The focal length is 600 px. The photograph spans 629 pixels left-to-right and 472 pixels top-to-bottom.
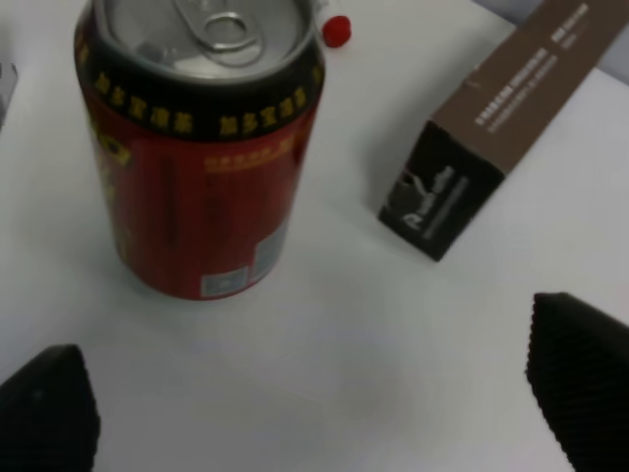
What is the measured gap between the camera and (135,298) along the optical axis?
229 mm

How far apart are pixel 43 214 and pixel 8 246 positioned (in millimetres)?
18

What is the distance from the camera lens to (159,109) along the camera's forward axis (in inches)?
5.57

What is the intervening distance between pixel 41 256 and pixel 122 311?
1.51 inches

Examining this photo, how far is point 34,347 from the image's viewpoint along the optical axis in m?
0.211

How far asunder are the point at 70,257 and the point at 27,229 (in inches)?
0.81

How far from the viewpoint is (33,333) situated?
21.4 cm

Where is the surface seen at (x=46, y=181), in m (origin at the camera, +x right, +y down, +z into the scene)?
(-0.111, -0.023, 0.248)

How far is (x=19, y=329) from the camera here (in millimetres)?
214

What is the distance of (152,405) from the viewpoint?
209mm

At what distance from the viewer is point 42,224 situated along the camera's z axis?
0.779 ft

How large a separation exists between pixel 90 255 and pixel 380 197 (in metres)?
0.129

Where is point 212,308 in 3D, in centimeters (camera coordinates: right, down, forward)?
(-4.1, 2.8, 23.5)

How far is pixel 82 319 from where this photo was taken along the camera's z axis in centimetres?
22.1

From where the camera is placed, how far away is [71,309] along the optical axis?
0.728ft

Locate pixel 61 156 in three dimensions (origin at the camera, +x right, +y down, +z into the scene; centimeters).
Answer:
(-10.8, -3.4, 25.6)
